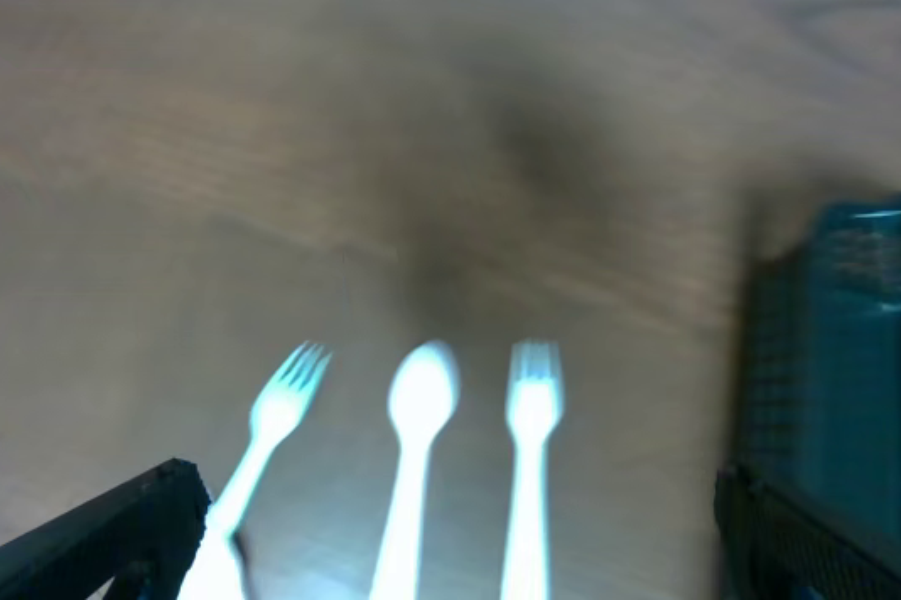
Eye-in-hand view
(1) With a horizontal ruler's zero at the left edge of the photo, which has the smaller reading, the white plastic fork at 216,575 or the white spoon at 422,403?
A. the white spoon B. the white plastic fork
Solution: B. the white plastic fork
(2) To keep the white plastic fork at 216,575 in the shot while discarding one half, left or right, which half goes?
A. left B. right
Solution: B. right
